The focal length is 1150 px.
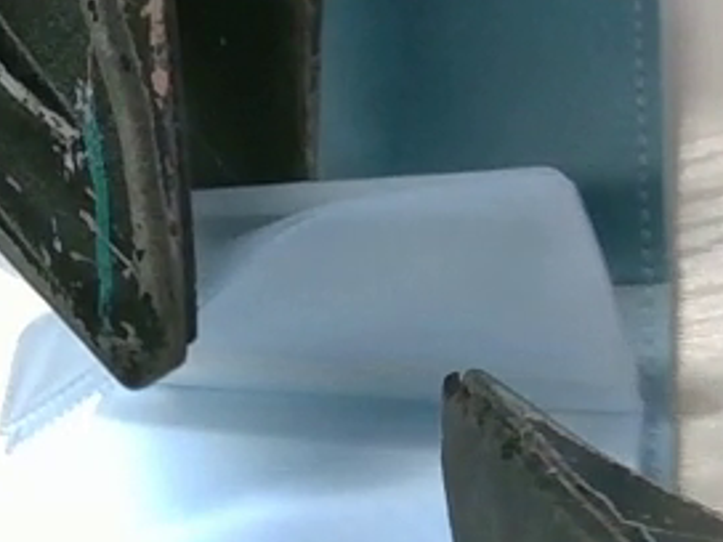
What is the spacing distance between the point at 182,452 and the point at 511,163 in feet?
0.24

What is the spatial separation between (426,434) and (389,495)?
11 millimetres

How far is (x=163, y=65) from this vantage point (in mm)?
128

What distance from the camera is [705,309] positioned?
187 millimetres

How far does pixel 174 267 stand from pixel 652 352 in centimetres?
8.2

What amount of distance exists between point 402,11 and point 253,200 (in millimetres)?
67

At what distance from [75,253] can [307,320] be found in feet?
0.12

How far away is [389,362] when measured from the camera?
171 millimetres

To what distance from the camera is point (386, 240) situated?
150mm

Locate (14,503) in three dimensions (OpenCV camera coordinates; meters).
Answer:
(-0.069, 0.046, 0.223)

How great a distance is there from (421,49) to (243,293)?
0.222 feet

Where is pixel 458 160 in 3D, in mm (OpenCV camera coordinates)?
(16, -19, 198)

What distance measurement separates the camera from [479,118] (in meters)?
0.20

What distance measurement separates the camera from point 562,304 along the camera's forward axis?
0.16 metres

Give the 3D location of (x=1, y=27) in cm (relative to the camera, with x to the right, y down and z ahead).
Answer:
(-4.2, -2.9, 13.0)

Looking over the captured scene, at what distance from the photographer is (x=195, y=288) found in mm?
144

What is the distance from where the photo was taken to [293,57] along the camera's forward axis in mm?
158

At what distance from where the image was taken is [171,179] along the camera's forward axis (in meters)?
0.13
